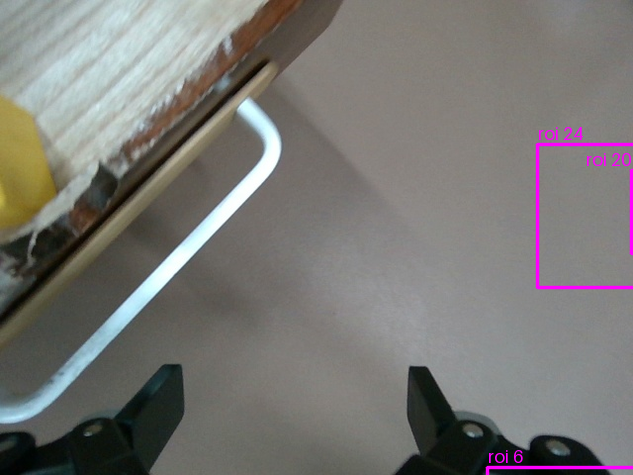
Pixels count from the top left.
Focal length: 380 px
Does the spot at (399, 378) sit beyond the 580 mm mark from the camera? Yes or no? no
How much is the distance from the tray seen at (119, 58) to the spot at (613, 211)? about 459 mm
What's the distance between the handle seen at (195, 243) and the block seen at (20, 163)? about 74 mm
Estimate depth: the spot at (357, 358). about 332 mm
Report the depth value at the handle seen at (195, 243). about 163 mm
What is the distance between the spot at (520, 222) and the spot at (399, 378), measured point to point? about 191 mm
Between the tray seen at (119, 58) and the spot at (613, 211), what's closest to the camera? the tray seen at (119, 58)
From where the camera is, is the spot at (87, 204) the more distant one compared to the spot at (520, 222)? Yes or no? no
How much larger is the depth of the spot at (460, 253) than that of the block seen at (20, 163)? about 206 mm
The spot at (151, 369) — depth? about 296 mm
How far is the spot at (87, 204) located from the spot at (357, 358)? about 257 mm
